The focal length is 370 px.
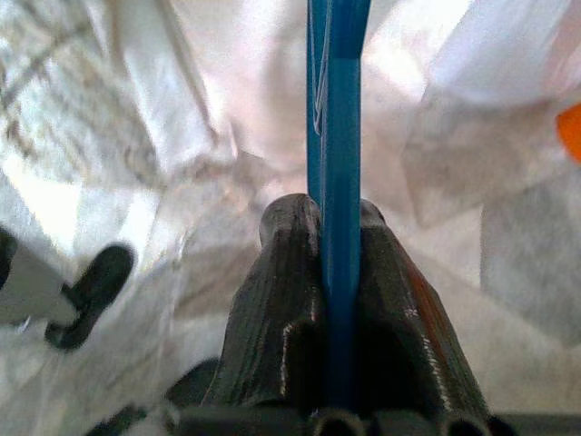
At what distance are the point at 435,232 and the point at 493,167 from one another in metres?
0.195

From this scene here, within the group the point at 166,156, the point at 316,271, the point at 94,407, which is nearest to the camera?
the point at 316,271

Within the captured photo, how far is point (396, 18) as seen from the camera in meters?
0.834

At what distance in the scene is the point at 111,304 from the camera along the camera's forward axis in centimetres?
63.2

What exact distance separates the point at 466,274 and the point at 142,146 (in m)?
0.660

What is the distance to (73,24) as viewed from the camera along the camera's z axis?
0.760m

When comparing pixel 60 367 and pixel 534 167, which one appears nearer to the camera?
pixel 60 367

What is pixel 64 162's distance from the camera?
68.0 centimetres

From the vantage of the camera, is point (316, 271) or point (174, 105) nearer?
point (316, 271)

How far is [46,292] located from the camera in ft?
1.477

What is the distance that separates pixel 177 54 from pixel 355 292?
81.8 centimetres

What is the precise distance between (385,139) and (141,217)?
49.8cm

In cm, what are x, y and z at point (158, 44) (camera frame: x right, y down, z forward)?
(-28.4, -36.2, 76.2)

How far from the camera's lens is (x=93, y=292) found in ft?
1.973

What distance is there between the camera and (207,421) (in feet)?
0.221

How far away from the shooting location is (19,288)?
39.4cm

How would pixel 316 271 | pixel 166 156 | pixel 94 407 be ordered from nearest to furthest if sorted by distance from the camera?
pixel 316 271
pixel 94 407
pixel 166 156

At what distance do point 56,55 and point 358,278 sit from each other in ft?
2.950

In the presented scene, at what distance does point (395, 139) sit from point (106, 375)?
680 millimetres

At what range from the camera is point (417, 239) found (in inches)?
27.51

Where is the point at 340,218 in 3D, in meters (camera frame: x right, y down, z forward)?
(0.008, 0.000, 0.063)

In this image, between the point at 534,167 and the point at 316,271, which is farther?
the point at 534,167

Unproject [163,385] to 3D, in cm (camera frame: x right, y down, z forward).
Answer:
(-21.4, 27.8, 60.3)
